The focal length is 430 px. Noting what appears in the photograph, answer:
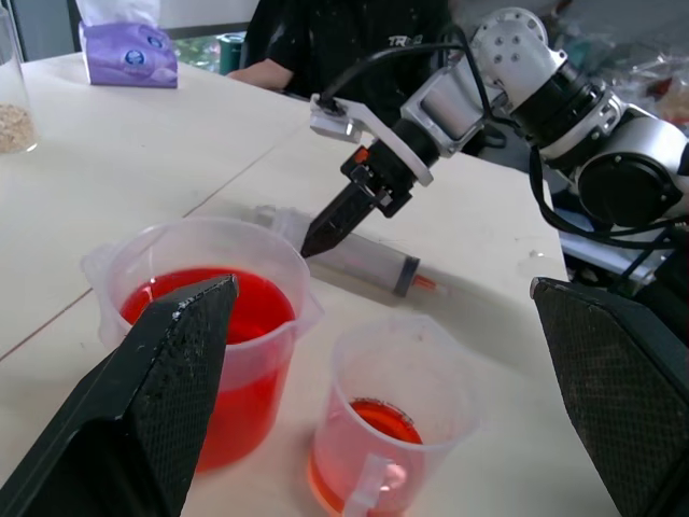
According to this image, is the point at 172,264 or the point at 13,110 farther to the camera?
the point at 13,110

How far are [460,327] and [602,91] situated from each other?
0.681ft

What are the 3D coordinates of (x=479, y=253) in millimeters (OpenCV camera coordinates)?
(142, -6, 450)

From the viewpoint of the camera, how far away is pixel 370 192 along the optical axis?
0.340 metres

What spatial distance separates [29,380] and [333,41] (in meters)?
1.009

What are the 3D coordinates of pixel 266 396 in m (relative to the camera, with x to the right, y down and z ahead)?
(-0.039, 0.068, 0.210)

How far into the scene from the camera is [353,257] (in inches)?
15.38

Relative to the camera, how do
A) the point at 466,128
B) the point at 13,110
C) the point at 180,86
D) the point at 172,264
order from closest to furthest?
the point at 172,264 < the point at 466,128 < the point at 13,110 < the point at 180,86

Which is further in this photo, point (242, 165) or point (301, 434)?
point (242, 165)

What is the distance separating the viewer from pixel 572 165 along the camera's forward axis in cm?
32.1

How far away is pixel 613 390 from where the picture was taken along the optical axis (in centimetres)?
7.1

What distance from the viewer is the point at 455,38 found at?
0.306 m

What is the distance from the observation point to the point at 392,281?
0.375 metres

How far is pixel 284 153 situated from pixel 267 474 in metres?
0.407

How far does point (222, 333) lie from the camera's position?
9.3 centimetres

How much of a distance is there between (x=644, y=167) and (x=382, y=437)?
0.254m

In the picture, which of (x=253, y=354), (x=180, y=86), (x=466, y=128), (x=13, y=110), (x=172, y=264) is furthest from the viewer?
(x=180, y=86)

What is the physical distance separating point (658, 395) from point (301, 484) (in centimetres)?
20.9

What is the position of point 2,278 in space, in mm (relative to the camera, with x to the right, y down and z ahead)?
(-241, 13, 294)

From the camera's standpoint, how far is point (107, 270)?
0.187 m

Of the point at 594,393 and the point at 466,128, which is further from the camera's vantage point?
the point at 466,128

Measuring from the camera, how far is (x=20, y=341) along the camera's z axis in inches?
10.24

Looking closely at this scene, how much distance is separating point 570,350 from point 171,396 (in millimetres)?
76
